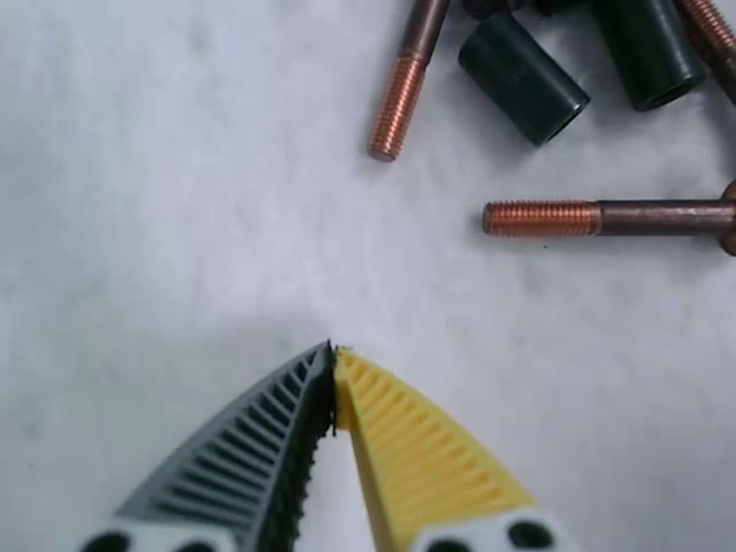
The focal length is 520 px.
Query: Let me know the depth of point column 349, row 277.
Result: Around 0.139 meters.
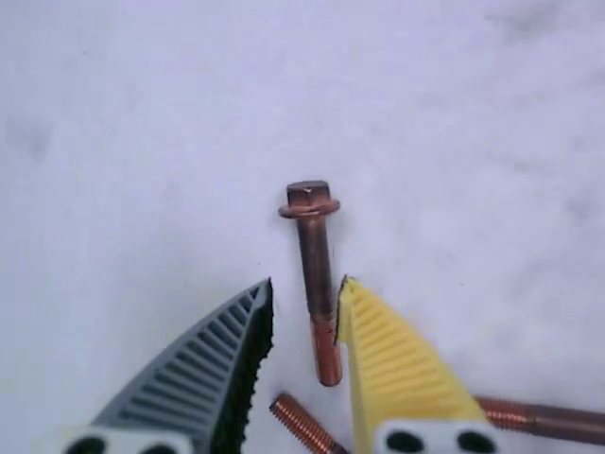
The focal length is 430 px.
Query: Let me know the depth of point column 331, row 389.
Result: Around 0.152 meters.
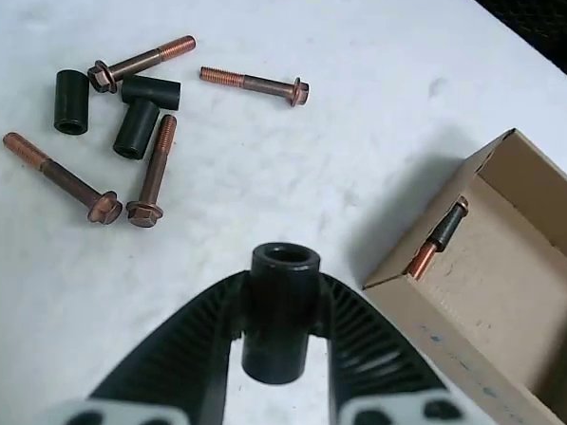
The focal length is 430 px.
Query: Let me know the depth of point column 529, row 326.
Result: Around 0.280 meters.
